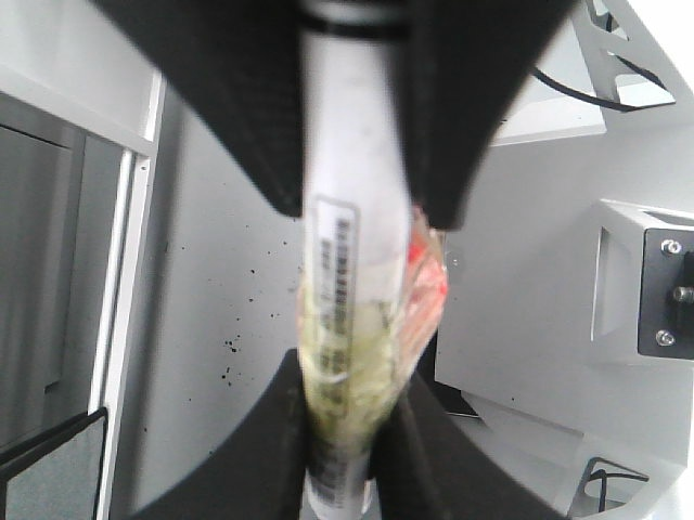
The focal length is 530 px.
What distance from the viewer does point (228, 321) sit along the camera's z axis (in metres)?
1.02

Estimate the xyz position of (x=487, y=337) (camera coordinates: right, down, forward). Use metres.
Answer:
(0.181, 0.128, 0.694)

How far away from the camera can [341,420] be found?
0.280ft

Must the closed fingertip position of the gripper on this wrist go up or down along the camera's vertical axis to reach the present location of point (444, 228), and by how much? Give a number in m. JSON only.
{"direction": "up", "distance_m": 0.034}

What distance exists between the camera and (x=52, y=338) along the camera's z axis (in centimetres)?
97.9

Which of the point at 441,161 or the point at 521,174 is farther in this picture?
the point at 521,174

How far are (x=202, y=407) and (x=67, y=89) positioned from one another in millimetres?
707

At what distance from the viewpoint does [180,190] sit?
102.9cm

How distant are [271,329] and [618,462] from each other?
68.3 centimetres

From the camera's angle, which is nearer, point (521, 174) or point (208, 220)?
point (521, 174)

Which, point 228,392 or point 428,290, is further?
point 228,392

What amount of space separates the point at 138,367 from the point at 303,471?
3.385ft

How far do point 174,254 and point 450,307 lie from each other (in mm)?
536

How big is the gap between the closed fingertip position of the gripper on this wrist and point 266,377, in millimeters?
940

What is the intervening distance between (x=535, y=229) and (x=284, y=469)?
0.57m

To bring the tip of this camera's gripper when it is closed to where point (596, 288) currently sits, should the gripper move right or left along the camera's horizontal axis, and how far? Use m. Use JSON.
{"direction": "right", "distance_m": 0.224}

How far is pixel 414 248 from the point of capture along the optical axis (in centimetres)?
7.6

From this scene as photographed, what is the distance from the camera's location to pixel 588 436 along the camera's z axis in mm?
485

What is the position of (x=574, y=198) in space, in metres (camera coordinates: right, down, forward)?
(0.223, -0.039, 0.530)

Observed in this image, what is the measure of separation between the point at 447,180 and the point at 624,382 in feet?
1.51

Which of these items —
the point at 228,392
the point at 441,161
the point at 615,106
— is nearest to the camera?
the point at 441,161

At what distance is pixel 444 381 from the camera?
0.82 m

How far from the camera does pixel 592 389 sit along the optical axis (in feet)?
1.59

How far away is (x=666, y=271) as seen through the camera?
0.30 metres

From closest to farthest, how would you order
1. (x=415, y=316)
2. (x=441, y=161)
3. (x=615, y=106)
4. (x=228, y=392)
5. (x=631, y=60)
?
1. (x=441, y=161)
2. (x=415, y=316)
3. (x=631, y=60)
4. (x=615, y=106)
5. (x=228, y=392)

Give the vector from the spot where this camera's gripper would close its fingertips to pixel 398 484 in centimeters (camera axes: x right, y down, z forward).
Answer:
(0.8, 0.4, -3.4)

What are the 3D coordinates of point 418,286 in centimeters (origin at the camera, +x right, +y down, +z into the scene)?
(1.1, 0.7, 8.3)
